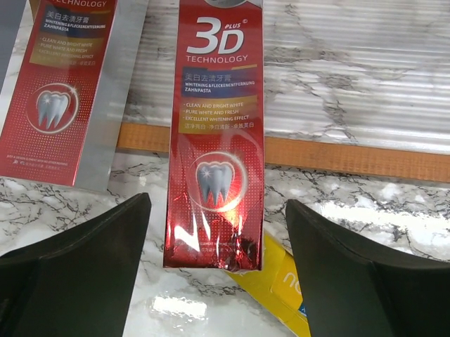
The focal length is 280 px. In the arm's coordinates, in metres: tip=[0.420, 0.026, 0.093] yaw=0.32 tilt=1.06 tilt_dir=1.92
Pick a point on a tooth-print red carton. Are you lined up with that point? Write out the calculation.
Tooth-print red carton: pixel (216, 171)
Spot straight below the gripper: (216, 207)
Error right in the image: about 0.000 m
Error up in the image: about 0.020 m
Image right, in the arm's axes = (cos(yaw), sin(yaw)) = (cos(0.32), sin(0.32)) = (0.949, 0.315)
Image up, in the arm's axes = (-sin(yaw), cos(yaw)) = (-0.315, 0.949)
Move = error right * image right + error up * image up = 0.000 * (0.949, 0.315) + 0.020 * (-0.315, 0.949) = (-0.006, 0.019) m
Target = tip + move = (0.420, 0.026) + (-0.006, 0.019) = (0.414, 0.045) m
Distance to move = sqrt((-0.006)^2 + 0.019^2) = 0.01992 m
Lined up (within 0.02 m)? 0.01992 < 0.02, so yes
